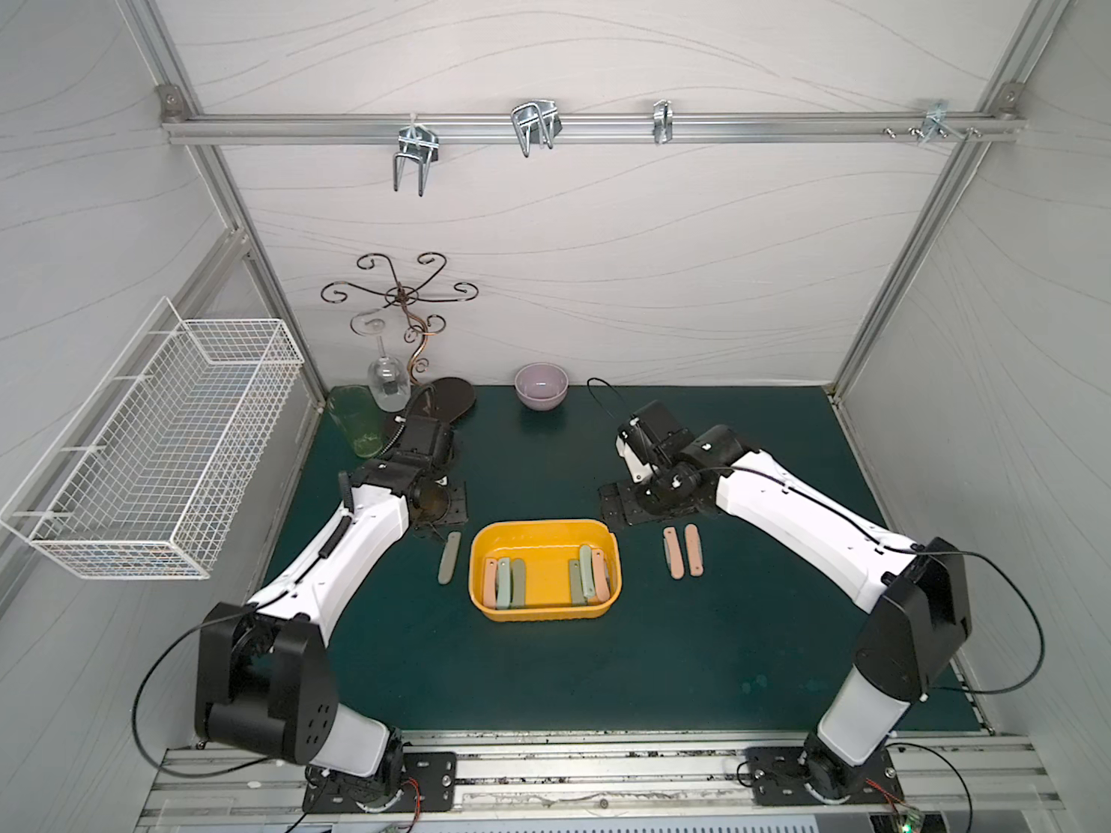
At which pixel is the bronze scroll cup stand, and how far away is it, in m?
(437, 401), 1.194 m
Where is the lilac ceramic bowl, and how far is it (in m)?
(539, 387), 1.207 m
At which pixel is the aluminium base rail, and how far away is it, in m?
(686, 772), 0.768 m
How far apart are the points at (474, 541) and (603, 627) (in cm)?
25.5
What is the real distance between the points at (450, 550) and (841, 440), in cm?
84.1
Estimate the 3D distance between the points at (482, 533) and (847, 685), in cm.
57.2
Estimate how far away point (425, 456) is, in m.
0.67
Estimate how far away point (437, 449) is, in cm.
69.9
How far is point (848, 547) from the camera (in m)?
0.49
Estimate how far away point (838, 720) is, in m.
0.62
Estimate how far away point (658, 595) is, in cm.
86.7
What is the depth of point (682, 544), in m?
0.99
